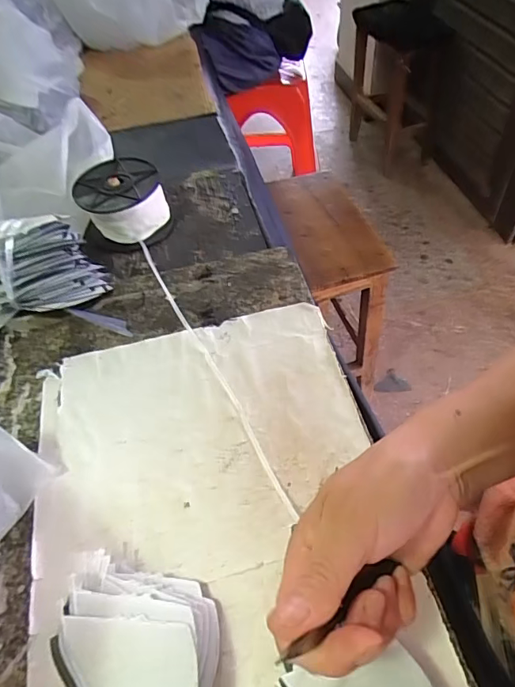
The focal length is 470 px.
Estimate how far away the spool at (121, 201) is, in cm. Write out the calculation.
Endpoints: (74, 201), (167, 201)
Actual size ~ 10.6 cm
Size in pixels = 167 - 74 = 93 px
Distance from the camera = focal length * actual size / size in pixels = 470 * 10.6 / 93 = 53.6 cm
